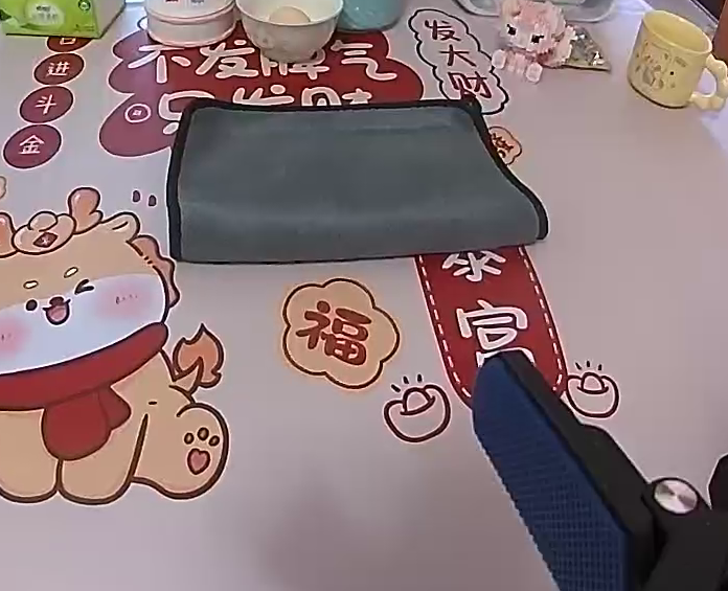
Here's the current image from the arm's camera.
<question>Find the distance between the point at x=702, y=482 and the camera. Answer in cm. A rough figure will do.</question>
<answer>40</answer>
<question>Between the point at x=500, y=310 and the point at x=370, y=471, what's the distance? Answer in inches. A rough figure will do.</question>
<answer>6</answer>
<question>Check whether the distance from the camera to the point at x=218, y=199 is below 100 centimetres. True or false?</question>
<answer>true</answer>
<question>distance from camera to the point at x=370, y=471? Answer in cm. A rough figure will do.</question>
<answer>39</answer>
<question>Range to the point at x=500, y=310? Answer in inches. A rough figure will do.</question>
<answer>19</answer>
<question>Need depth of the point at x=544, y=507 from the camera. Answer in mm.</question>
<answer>97</answer>
